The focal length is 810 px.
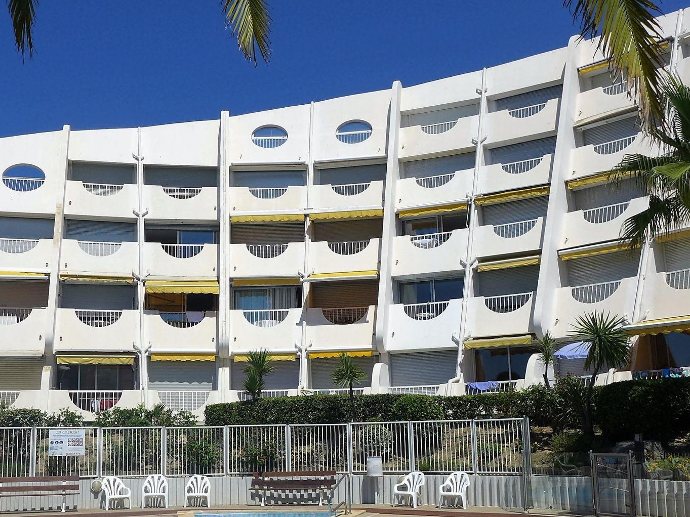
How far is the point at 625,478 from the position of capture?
15450 mm

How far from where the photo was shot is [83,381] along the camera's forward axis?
35372 millimetres

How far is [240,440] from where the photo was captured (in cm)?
2069

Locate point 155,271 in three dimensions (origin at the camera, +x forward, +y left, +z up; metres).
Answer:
(35.99, 8.47, -0.60)

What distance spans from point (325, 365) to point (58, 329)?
11.7 metres

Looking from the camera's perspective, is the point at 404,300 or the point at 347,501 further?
the point at 404,300

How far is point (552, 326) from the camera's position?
3182 cm

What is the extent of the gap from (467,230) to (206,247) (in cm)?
1177

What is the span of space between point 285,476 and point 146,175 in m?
23.0

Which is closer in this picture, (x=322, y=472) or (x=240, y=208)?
(x=322, y=472)

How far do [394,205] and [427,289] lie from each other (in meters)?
4.12

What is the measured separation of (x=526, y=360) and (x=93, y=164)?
21.8 meters

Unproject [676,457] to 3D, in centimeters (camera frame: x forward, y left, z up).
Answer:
(1766, -715, -431)

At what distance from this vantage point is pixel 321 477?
64.6ft

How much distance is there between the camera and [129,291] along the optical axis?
37596 millimetres

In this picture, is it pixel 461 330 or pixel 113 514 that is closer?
pixel 113 514

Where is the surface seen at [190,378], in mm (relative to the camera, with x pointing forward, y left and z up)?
(35771, 6919, -5345)

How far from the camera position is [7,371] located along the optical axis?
34.4 meters

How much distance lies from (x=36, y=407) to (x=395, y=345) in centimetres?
1498

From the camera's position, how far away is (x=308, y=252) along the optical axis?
37.1 metres

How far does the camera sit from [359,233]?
38947mm
